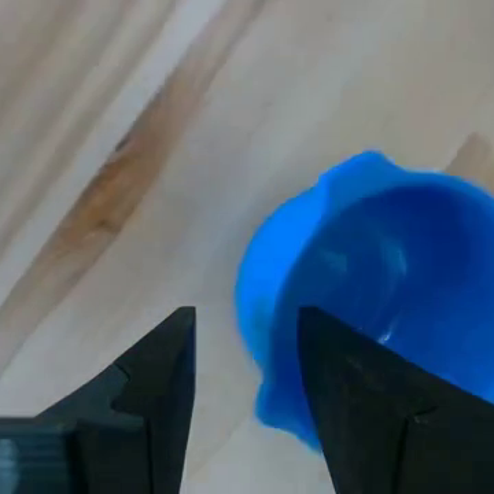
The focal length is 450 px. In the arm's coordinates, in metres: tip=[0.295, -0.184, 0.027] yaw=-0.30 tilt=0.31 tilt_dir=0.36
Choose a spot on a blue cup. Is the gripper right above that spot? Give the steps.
Blue cup: at (393, 249)
Spot straight below the gripper: (214, 291)
Offset right in the picture: about 0.053 m
Offset up in the picture: about 0.014 m
Picture right, in the arm's axes = (cos(yaw), sin(yaw)) = (cos(-0.30), sin(-0.30)) = (0.955, -0.296)
Picture up, in the arm's axes = (-sin(yaw), cos(yaw)) = (0.296, 0.955)
Move = offset right * picture right + offset up * picture up = 0.053 * (0.955, -0.296) + 0.014 * (0.296, 0.955) = (0.055, -0.002) m
Target = tip + move = (0.295, -0.184) + (0.055, -0.002) = (0.350, -0.186) m
Length of the move = sqrt(0.055^2 + (-0.002)^2) = 0.055 m
Lined up (within 0.02 m)? 0.055 >= 0.02, so no
